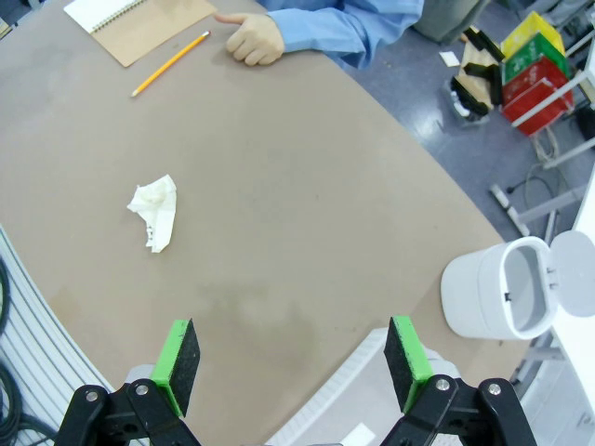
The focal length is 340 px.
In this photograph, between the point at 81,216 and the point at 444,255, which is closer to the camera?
the point at 81,216

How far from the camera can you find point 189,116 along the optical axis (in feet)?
1.54

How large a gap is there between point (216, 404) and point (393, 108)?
1.64 metres

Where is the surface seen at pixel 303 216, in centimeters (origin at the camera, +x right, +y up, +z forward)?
(0.9, 2.0, 46.9)

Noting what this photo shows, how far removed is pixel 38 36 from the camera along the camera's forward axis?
446mm

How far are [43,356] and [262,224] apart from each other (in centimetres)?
48.5

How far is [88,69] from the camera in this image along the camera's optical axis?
1.485 feet

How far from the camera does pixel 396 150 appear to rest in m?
0.53

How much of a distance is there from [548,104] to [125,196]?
215.1 centimetres

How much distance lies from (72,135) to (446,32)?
2.12 m

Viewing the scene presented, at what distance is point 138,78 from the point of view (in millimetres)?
466

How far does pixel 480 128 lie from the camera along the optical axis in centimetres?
175.4

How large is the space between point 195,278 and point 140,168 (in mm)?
175

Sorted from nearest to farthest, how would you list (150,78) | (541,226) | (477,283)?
(477,283) < (150,78) < (541,226)

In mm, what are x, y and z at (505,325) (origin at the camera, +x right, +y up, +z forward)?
(261, -119, 357)

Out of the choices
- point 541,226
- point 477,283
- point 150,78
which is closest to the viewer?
point 477,283

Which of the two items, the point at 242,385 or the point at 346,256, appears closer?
the point at 242,385

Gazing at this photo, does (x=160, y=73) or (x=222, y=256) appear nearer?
(x=222, y=256)

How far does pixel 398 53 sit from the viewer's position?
174.7 cm

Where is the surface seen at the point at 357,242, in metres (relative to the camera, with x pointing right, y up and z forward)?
(0.086, -0.017, 0.477)

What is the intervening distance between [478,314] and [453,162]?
1.46 m

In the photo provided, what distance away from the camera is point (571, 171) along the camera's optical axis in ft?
6.27

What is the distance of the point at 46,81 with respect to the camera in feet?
1.42
